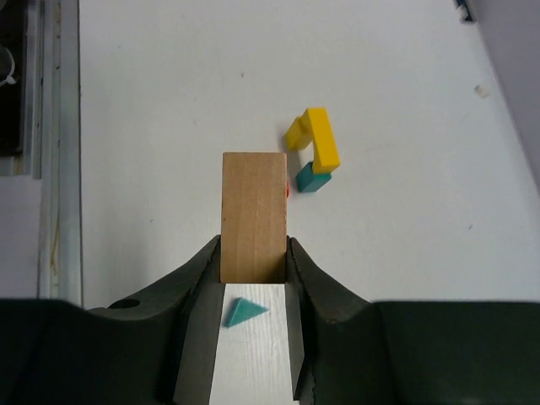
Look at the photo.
which way does the teal triangle move in the image to get to the yellow block at pixel <310, 126>, up or down?
A. down
B. up
B. up
Is the plain tan wooden block at pixel <254, 197> narrow enough to grasp if the fingers open to 2 inches?
A. Yes
B. No
A. Yes
For the plain tan wooden block at pixel <254, 197> to reach the teal cube at pixel <310, 181>, which depth direction relative to the camera is needed: farther or closer?
A. closer
B. farther
B. farther
In the displayed image, does the teal triangle lie down or up relative to the plain tan wooden block at pixel <254, 197>?
A. down
B. up
A. down
How does the yellow block at pixel <310, 126> compare with the plain tan wooden block at pixel <254, 197> in distance from the camera? Choose farther or closer.
A. farther
B. closer
A. farther
From the camera's viewpoint, does the plain tan wooden block at pixel <254, 197> sit closer or farther than the teal triangle?
A. closer
B. farther
A. closer
In the image, does the teal cube at pixel <310, 181> appear up or down from the teal triangle?
A. up
B. down
A. up
